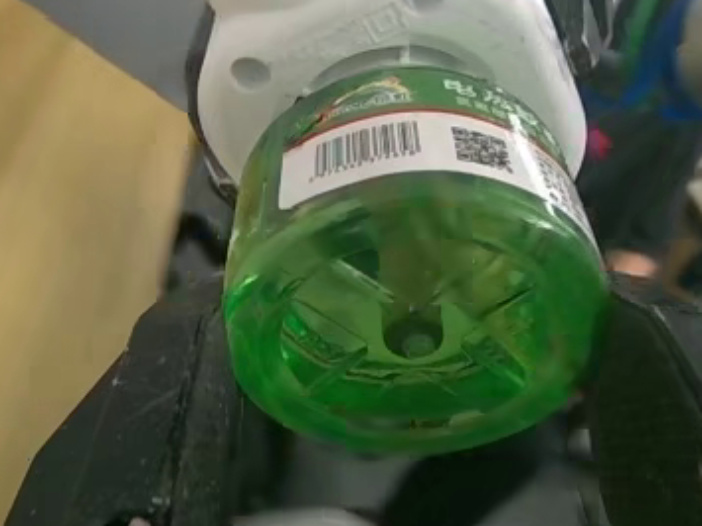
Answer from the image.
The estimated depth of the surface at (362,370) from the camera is 0.090 m.
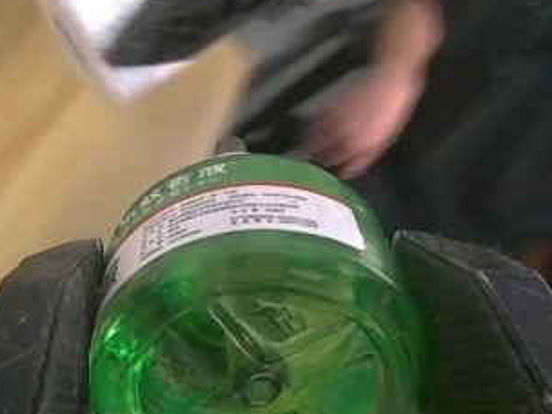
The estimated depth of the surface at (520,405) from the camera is 0.067 m.
